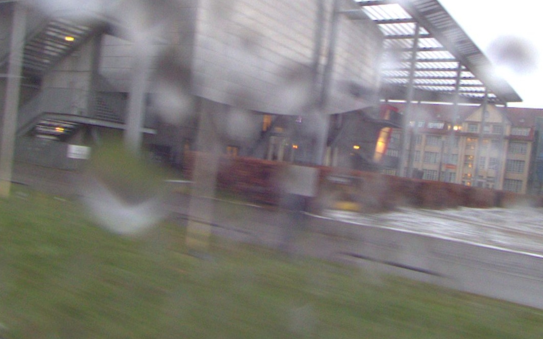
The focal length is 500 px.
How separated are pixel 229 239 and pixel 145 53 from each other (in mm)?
14937

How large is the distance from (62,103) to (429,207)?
54.0 ft

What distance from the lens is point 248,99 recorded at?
2884 cm

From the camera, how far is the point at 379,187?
17652 millimetres

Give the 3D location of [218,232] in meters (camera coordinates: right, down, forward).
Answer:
(-0.99, 1.17, 9.60)

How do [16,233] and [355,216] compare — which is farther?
[355,216]

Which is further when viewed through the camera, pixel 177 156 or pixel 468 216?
pixel 177 156

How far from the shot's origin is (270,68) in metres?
30.2

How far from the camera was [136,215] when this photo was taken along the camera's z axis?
991cm

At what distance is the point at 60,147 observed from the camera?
20765 mm

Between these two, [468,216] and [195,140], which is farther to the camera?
[195,140]

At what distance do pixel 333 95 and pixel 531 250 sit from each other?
1043 inches

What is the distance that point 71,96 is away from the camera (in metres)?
24.0

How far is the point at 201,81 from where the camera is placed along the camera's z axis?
84.7 feet

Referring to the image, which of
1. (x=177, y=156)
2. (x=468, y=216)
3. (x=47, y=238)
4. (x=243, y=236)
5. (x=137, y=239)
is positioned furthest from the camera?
(x=177, y=156)

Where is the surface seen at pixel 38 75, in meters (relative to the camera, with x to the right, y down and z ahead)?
(-11.36, -4.45, 25.41)

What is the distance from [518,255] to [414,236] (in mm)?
2253

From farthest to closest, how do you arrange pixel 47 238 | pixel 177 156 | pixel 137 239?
pixel 177 156 → pixel 137 239 → pixel 47 238

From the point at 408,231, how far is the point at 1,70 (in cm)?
2237

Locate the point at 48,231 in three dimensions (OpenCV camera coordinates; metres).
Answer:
(-3.10, 0.85, 7.21)

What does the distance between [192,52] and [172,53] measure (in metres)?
1.21

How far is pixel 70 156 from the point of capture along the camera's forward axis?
20649mm

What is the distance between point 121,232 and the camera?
7767mm
